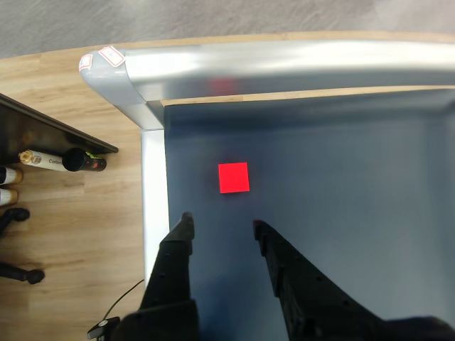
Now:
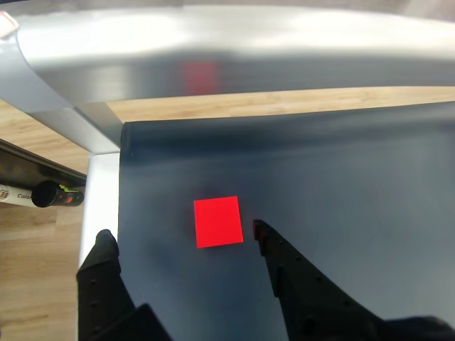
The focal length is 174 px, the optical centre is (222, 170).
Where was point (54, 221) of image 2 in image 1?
[82, 183]
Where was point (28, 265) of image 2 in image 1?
[63, 220]
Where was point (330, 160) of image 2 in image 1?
[319, 139]
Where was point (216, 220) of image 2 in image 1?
[233, 177]
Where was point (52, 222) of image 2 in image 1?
[81, 184]
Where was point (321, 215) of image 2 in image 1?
[307, 179]
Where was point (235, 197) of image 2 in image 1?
[246, 163]
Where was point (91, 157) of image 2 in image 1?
[142, 132]
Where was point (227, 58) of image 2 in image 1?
[247, 75]
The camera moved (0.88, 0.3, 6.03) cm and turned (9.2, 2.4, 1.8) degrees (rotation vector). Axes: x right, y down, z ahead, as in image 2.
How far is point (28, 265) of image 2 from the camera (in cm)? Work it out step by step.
Same point in image 1: (63, 220)
Lens distortion: too large to triangulate
Estimated depth ~ 75.8 cm
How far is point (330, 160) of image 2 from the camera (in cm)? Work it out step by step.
Same point in image 1: (319, 139)
Lens distortion: small
Without the rotation = (319, 139) rotated by (-9.2, -2.4, -1.8) degrees = (308, 165)
Parallax in x = 308 - 330 = -22 px
Pixels from centre = 308 - 222 = 86 px
Depth = (focal length * move right - pixels from centre * move ahead) / parallax = (174 * 0.88 - 86 * 6.03) / (-22) = (153.12 - 518.58) / (-22) = -365.46 / (-22) = 16.6 cm
